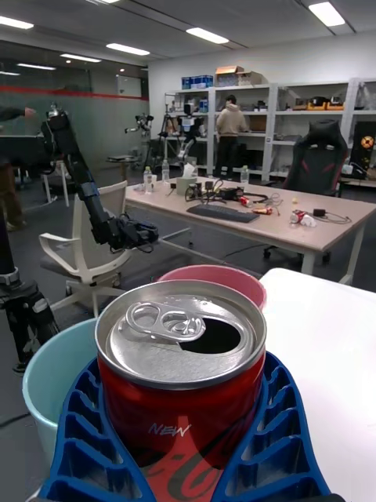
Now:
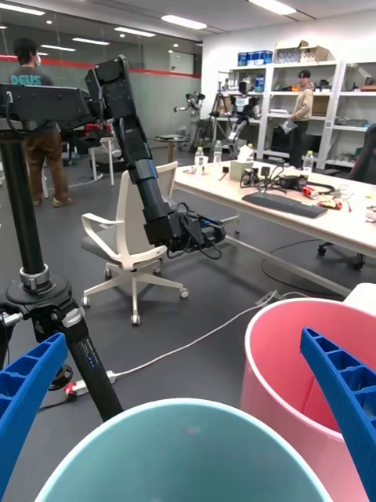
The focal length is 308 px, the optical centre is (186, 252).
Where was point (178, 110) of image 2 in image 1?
[129, 131]
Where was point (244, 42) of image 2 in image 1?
[186, 68]
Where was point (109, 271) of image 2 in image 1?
[69, 288]
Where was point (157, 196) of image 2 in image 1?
[99, 208]
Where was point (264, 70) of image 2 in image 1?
[206, 92]
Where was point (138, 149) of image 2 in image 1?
[82, 175]
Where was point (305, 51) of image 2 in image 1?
[242, 75]
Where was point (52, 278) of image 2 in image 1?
[21, 279]
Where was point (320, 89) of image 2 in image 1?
[258, 109]
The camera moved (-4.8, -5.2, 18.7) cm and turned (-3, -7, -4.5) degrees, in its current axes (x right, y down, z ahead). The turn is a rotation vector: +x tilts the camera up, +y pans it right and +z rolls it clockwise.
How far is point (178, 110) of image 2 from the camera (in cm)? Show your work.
In image 1: (129, 131)
Lens distortion: small
Without the rotation = (129, 131) rotated by (3, 7, 4.5) degrees = (177, 111)
Disparity in x = 177 - 178 = -1 px, too small to triangulate
Depth ≈ 705.6 cm
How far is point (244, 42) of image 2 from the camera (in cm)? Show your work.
In image 1: (186, 68)
Lens distortion: small
Without the rotation = (186, 68) rotated by (3, 7, 4.5) degrees = (240, 45)
Disparity in x = 240 - 244 = -4 px, too small to triangulate
Depth ≈ 672.3 cm
